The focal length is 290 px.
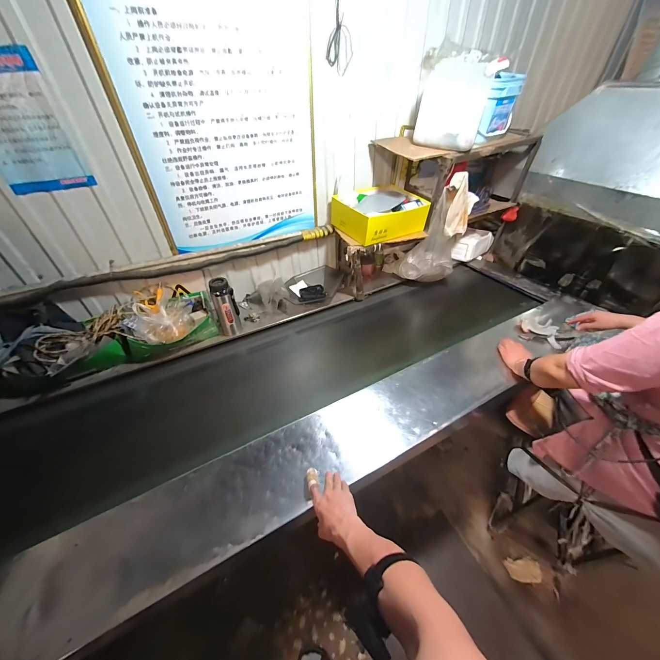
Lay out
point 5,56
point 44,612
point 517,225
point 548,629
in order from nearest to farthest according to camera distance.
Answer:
1. point 44,612
2. point 5,56
3. point 548,629
4. point 517,225

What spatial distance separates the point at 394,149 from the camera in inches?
43.28

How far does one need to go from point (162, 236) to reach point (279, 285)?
1.627 ft

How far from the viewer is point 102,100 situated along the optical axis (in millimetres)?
794

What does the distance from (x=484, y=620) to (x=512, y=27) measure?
2369 mm

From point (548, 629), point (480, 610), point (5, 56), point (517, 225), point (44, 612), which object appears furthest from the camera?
point (517, 225)

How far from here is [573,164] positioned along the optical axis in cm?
127.7

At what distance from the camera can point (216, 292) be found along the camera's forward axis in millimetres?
1090

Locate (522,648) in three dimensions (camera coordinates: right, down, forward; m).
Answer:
(0.690, 1.142, 1.024)

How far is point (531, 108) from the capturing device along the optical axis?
58.35 inches

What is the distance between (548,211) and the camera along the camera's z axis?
1.375m

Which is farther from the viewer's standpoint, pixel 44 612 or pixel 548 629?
pixel 548 629

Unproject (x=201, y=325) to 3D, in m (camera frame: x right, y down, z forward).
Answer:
(-0.514, -0.018, 1.144)

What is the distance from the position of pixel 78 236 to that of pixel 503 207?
1901 mm

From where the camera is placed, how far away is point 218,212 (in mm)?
1118

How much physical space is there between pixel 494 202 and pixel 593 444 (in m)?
1.220

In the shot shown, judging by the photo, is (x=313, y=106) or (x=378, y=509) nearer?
(x=313, y=106)

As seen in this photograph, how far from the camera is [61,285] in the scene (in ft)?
3.838

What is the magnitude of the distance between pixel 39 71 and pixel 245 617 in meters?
1.826

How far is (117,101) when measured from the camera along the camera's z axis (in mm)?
799

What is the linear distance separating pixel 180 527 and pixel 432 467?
4.033 feet

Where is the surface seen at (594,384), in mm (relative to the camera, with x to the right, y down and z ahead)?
(618, 127, 667)

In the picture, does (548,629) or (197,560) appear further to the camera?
(548,629)
